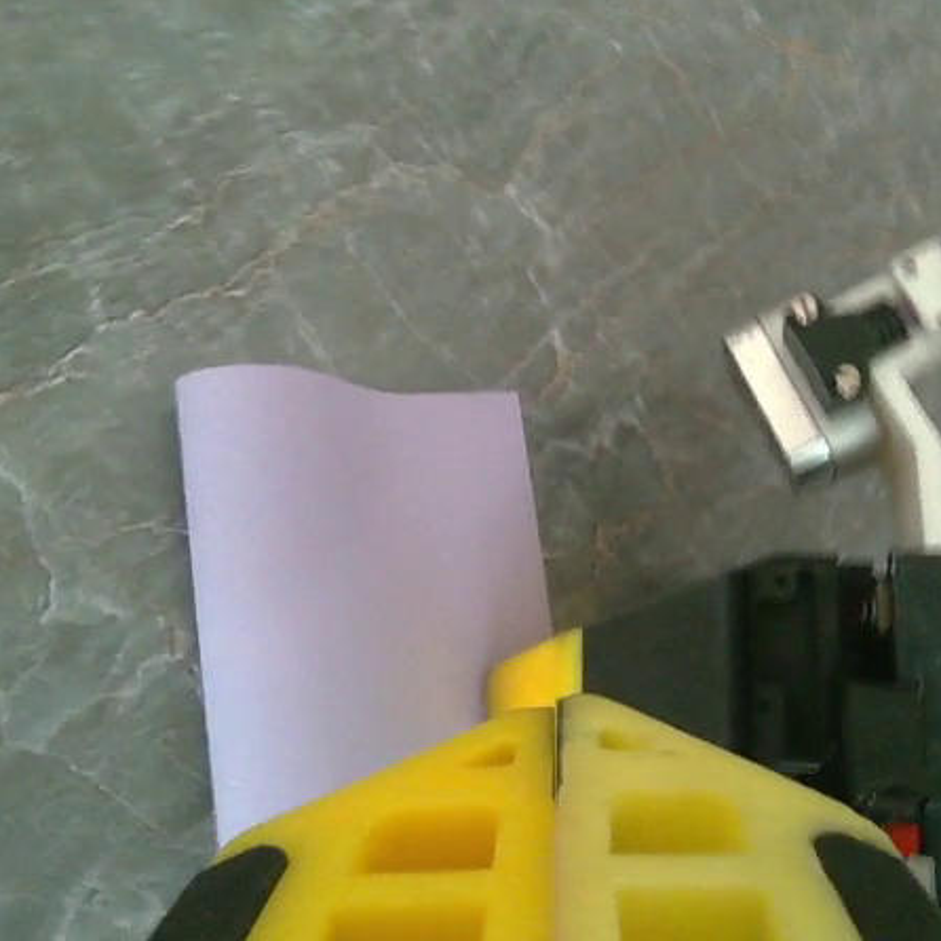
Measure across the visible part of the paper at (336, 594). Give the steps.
Actual size ≈ 8.3 cm
Endpoints: (197, 607), (540, 575)
Size in the image = √((540 − 197)² + (607 − 575)²) = 344 px
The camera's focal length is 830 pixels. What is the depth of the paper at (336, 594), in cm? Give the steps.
Depth = focal length × actual size / size in the image = 830 × 8.3 / 344 = 20.0 cm
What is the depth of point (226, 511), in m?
0.179
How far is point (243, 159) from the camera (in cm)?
20.0
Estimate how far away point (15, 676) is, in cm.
15.7
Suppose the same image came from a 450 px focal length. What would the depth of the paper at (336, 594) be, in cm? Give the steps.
Depth = focal length × actual size / size in the image = 450 × 8.3 / 344 = 10.9 cm
